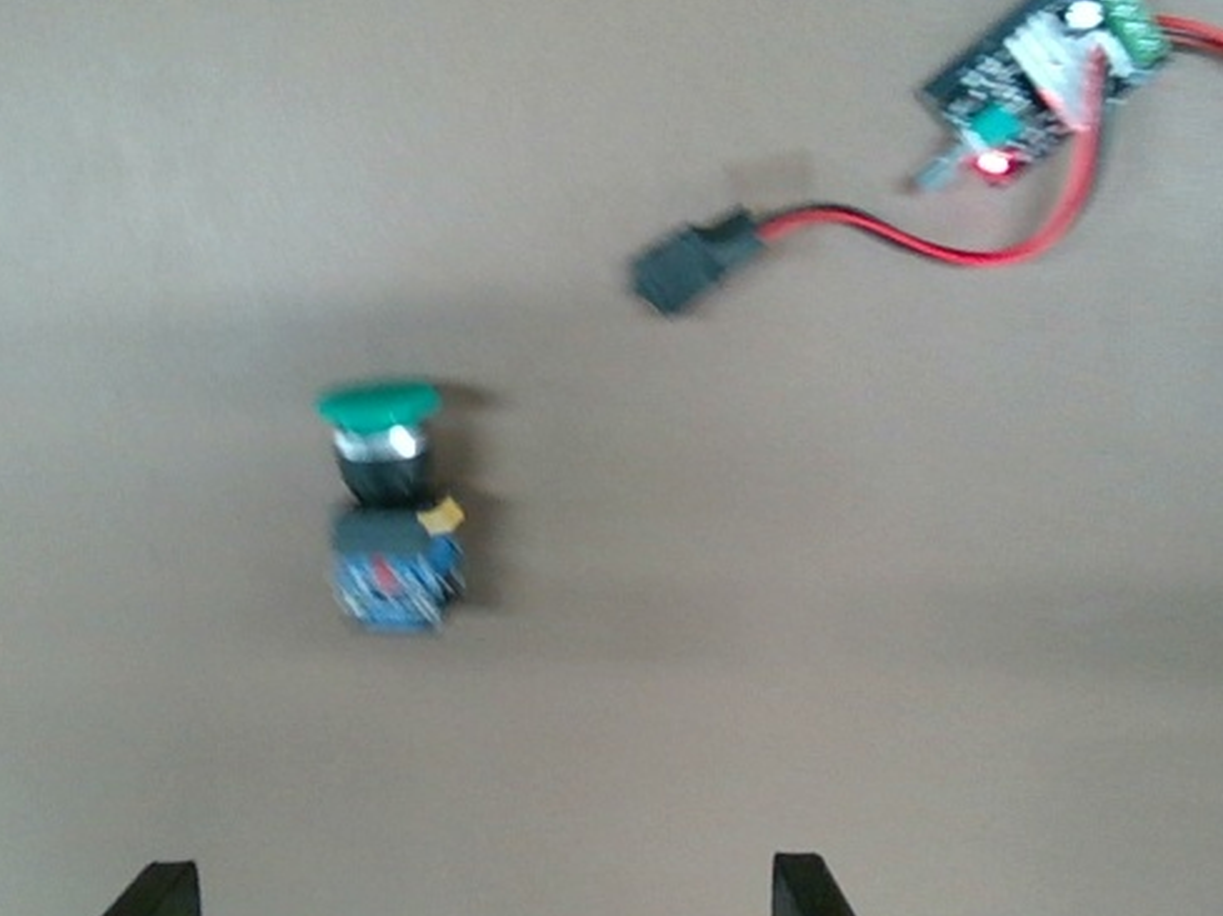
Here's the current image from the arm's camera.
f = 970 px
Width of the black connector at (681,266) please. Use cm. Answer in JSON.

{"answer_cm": 1.8}

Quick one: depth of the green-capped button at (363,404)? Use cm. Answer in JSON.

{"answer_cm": 30.3}

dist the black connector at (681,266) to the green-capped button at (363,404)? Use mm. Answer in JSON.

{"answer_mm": 106}

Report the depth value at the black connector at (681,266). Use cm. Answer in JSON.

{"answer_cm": 28.1}

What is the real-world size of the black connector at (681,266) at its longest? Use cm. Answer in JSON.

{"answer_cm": 3.9}

